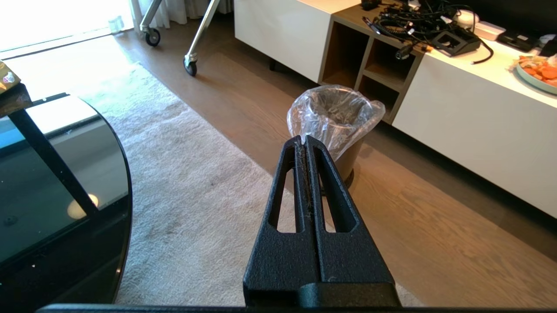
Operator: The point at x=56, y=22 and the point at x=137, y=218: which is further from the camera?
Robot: The point at x=56, y=22.
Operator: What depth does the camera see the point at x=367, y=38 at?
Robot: 129.0 cm.
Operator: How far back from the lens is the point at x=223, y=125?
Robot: 123.9 cm.
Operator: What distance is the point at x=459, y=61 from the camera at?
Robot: 87.1 cm.
